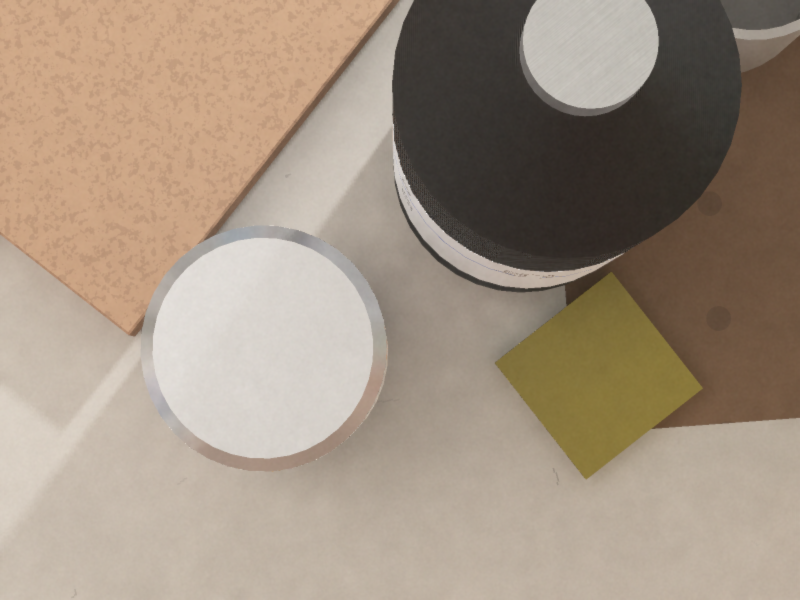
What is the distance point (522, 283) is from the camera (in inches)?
31.55

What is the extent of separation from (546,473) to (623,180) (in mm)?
272

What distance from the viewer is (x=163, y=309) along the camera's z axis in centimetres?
76.3

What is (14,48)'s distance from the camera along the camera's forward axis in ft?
2.80

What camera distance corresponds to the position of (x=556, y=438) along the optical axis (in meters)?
0.86

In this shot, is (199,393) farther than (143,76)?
No

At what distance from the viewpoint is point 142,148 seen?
0.85m

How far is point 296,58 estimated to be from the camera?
854 millimetres

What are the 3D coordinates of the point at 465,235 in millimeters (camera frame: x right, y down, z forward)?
(17, -17, 676)

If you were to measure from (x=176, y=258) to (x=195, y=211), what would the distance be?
1.7cm

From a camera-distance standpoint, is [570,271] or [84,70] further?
[84,70]

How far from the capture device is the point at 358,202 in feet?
2.87

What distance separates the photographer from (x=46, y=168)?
0.85 m

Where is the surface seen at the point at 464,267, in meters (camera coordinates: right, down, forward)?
(0.020, -0.010, 0.808)

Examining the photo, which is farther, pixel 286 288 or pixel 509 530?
pixel 509 530

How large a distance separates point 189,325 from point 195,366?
1.2 centimetres

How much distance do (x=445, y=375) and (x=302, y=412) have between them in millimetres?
119
